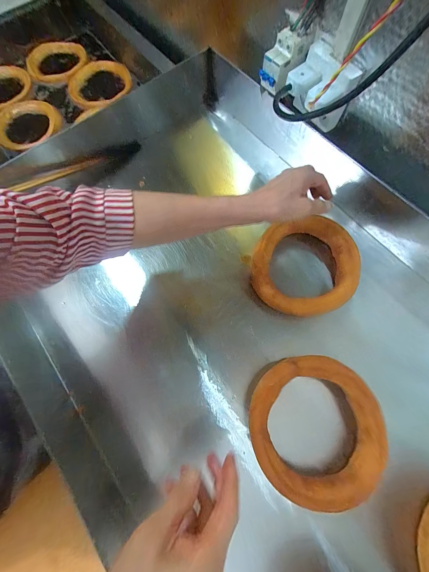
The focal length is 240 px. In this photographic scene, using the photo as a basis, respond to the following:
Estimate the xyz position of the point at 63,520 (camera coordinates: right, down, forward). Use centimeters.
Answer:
(-27.3, 42.5, 43.7)

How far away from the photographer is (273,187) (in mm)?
317

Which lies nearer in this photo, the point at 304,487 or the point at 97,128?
the point at 304,487

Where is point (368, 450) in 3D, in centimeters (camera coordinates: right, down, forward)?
(20.7, 22.1, 32.5)

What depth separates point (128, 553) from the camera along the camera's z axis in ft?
0.582

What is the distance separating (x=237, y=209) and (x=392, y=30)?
0.998ft

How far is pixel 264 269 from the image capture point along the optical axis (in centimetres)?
40.4

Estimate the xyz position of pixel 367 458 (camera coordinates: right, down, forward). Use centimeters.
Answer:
(20.3, 22.8, 32.0)

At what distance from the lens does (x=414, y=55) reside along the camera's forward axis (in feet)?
1.000

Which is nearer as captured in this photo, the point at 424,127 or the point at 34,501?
the point at 424,127

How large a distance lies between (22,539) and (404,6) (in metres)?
0.957

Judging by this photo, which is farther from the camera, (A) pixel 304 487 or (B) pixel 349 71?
(B) pixel 349 71

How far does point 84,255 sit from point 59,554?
0.530 m

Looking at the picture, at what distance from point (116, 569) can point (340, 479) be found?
28.7 centimetres

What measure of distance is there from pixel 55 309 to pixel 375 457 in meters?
0.557

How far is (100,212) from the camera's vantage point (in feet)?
0.884

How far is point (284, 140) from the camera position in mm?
515

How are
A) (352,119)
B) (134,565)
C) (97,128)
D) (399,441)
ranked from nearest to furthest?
(134,565) < (352,119) < (97,128) < (399,441)

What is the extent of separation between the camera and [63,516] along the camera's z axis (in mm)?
440

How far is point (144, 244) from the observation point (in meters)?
0.311

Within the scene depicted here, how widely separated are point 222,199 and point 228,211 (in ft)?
0.055

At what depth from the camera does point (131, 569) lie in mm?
172

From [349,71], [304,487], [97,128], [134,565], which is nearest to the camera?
[134,565]
